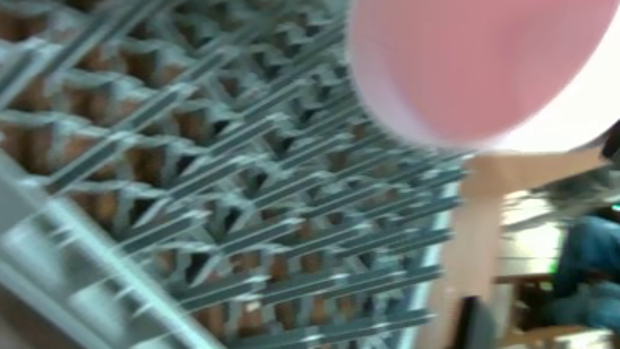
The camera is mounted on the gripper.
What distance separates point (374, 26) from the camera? ~5.9 in
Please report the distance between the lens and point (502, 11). ~4.7 in
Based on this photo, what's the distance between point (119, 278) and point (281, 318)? ~8.2 in
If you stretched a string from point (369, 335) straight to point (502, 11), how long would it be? ~15.7 in
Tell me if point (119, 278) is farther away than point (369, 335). no
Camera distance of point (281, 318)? ~16.4 in
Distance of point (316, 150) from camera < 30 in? yes
